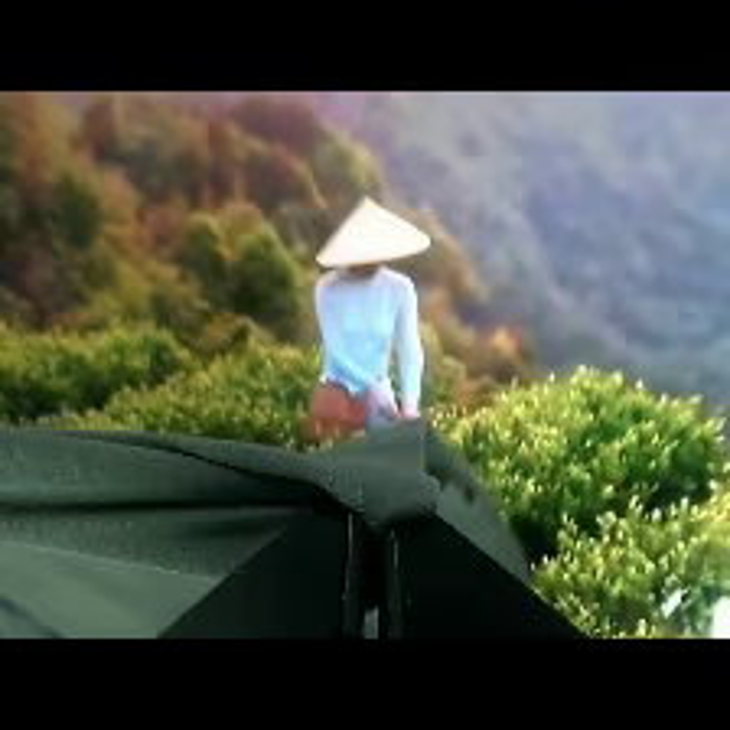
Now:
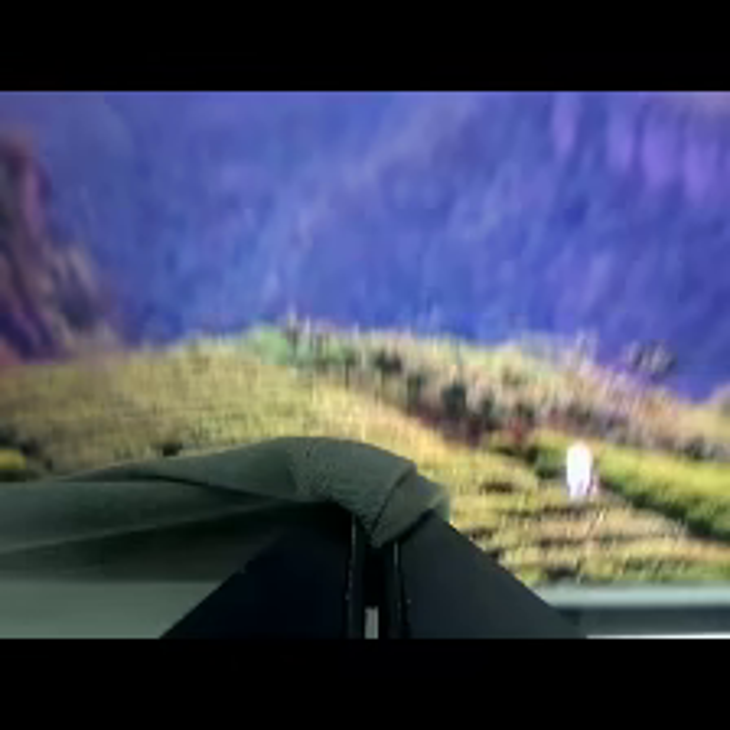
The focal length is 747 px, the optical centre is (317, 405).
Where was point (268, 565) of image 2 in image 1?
on the gripper
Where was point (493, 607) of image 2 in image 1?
on the gripper
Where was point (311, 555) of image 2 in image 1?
on the gripper
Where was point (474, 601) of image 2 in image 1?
on the gripper
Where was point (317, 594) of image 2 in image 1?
on the gripper
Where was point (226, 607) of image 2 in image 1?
on the gripper
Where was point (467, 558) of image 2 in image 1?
on the gripper
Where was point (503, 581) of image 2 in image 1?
on the gripper
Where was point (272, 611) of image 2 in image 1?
on the gripper
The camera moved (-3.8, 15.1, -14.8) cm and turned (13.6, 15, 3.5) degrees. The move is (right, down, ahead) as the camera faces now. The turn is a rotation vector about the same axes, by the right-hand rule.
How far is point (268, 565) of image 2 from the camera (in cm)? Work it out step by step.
Match in image 1: it moves with the camera, so can't triangulate
Depth ≈ 12.5 cm
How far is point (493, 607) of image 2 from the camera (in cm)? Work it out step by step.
Match in image 1: it moves with the camera, so can't triangulate
Depth ≈ 11.0 cm
